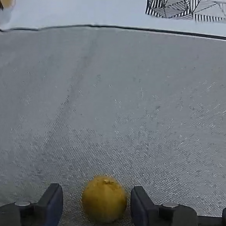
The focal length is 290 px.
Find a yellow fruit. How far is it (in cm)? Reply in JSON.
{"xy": [104, 199], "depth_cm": 15.6}
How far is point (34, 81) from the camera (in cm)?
25.8
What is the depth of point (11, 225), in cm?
8.1
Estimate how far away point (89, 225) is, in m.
0.165
